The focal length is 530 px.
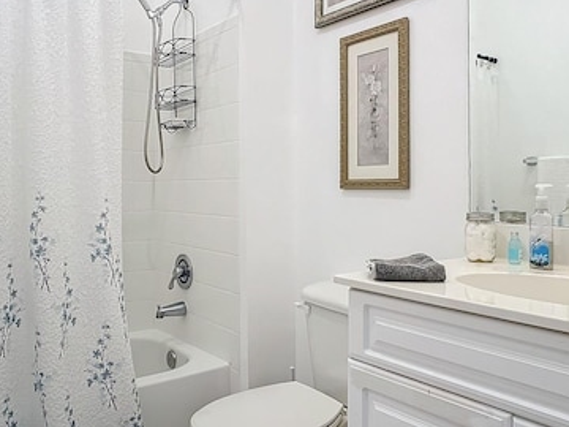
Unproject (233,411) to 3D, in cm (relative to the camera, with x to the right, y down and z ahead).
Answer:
(-16, 59, 160)

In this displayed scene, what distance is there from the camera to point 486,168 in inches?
60.7

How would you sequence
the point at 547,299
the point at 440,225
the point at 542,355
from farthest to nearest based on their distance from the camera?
the point at 440,225 → the point at 547,299 → the point at 542,355

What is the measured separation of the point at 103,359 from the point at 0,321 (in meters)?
0.35

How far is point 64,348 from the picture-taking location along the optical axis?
168cm

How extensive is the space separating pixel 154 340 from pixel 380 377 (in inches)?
60.8

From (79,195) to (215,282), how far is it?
0.71 m

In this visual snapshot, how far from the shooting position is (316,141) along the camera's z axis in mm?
2060

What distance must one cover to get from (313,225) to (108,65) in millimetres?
952

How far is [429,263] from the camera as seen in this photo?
120 centimetres

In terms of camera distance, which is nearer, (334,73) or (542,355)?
(542,355)

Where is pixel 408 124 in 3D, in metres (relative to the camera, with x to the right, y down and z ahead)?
(0.39, -0.28, 1.72)

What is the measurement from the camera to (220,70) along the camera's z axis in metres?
2.15

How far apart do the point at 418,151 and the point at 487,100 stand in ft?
0.84

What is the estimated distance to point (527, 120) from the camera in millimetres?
1463

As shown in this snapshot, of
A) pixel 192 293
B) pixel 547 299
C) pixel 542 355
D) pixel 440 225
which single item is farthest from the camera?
pixel 192 293

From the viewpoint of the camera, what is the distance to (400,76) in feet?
5.63

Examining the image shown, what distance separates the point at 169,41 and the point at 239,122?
2.09 ft

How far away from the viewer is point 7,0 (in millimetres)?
1594

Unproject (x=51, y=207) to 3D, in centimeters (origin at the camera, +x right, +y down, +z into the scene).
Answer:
(-74, -2, 165)

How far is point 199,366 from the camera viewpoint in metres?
2.11

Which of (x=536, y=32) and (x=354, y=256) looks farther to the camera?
(x=354, y=256)

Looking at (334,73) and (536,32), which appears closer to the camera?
(536,32)
